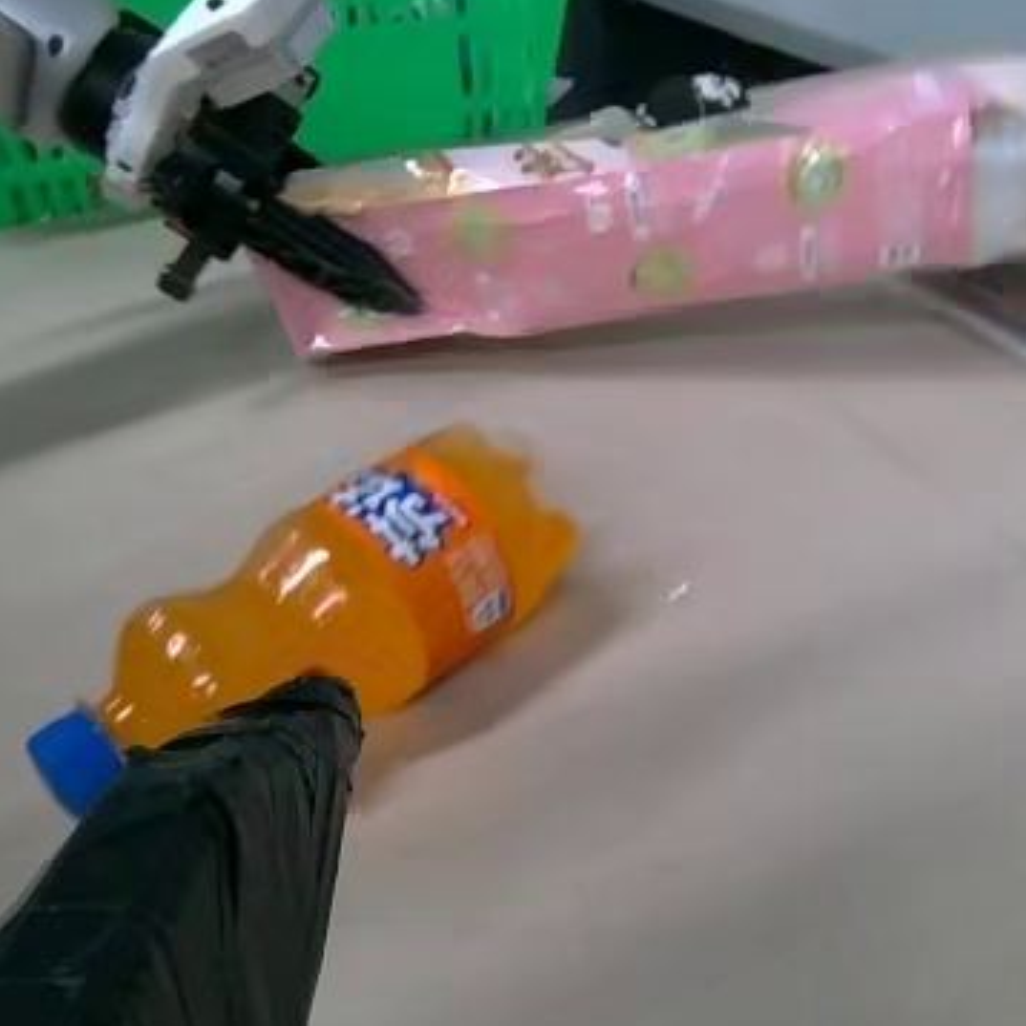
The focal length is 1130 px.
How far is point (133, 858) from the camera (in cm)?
6.6
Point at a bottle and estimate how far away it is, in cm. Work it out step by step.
Location: (396, 574)
Edges: (56, 793), (535, 489)
Apparent span = √((535 − 56)² + (793 − 489)²) = 567 px
Actual span ≈ 14.4 cm
Depth = focal length × actual span ÷ apparent span = 1130 × 14.4 ÷ 567 = 28.7 cm
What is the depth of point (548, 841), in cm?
28.2
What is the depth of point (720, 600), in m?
0.35
